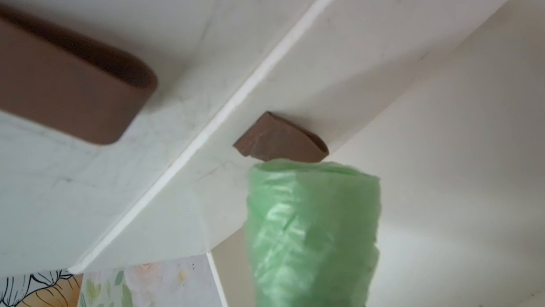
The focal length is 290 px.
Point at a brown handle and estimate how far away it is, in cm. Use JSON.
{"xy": [33, 66], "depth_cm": 5.6}
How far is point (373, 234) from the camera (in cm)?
7.5
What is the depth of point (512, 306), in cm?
16.7
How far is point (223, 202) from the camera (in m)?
0.149
